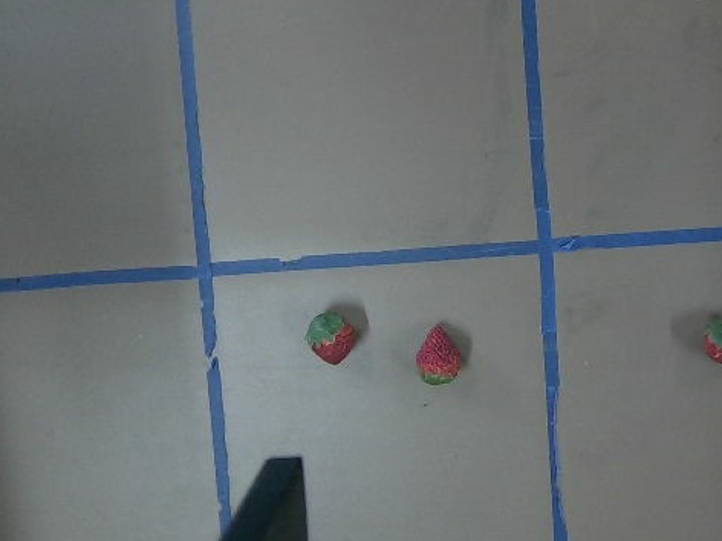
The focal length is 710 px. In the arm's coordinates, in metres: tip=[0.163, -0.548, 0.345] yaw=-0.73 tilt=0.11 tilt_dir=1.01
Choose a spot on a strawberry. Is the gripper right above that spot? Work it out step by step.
Strawberry: pixel (438, 358)
Going straight down, the gripper lands at: (494, 298)
Error right in the picture ≈ -0.040 m
Error up in the picture ≈ -0.038 m
Picture right, in the arm's axes = (cos(yaw), sin(yaw)) = (cos(-0.73), sin(-0.73)) = (0.745, -0.667)
Picture up, in the arm's axes = (-sin(yaw), cos(yaw)) = (0.667, 0.745)
Move = error right · picture right + error up · picture up = -0.040 · (0.745, -0.667) + (-0.038) · (0.667, 0.745) = (-0.055, -0.002) m
Target = tip + move = (0.163, -0.548) + (-0.055, -0.002) = (0.108, -0.550) m
Length of the move = √((-0.055)² + (-0.002)²) = 0.055 m
Lined up (within 0.02 m)? 0.055 ≥ 0.02, so no
